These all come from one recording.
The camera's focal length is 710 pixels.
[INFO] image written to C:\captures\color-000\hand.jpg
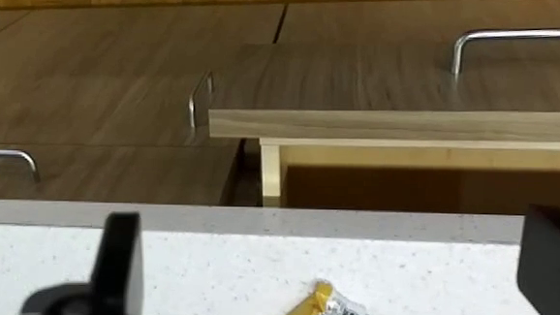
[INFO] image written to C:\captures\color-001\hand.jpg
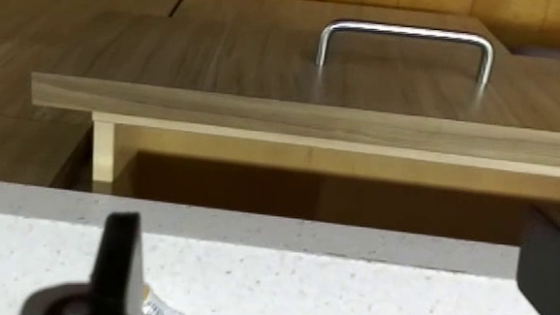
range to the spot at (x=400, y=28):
0.451 m.
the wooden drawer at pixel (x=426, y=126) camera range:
0.395 m.
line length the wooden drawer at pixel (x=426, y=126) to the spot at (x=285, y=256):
0.104 m.
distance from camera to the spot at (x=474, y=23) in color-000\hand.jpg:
1.002 m.
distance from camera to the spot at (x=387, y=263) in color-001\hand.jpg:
0.380 m.
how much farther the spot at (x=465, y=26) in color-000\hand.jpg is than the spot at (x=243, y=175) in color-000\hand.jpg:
0.371 m.
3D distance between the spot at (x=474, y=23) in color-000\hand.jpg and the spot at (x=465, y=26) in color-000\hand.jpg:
0.018 m.
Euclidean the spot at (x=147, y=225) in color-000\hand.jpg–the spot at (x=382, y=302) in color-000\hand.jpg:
0.158 m.
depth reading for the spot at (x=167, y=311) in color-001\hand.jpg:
0.390 m.
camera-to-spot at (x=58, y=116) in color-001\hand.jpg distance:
0.573 m.
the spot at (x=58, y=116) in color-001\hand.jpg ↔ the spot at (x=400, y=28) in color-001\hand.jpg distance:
0.290 m.
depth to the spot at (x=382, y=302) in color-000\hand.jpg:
0.460 m.
